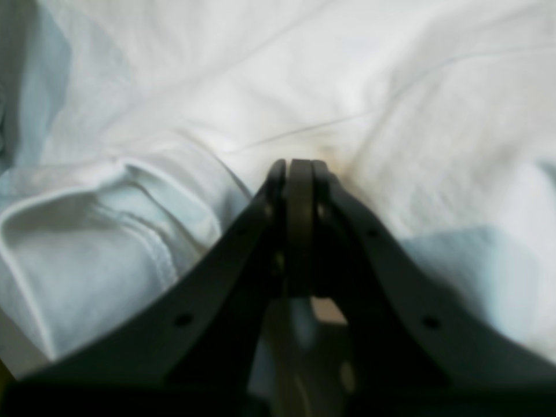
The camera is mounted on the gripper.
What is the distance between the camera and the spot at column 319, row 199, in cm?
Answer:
9.6 cm
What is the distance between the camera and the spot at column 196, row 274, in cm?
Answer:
7.2 cm
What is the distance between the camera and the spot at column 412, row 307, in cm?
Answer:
5.9 cm
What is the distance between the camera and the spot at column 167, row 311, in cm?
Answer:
6.2 cm
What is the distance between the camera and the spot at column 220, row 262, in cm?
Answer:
7.5 cm
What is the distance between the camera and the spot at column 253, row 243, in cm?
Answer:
8.1 cm
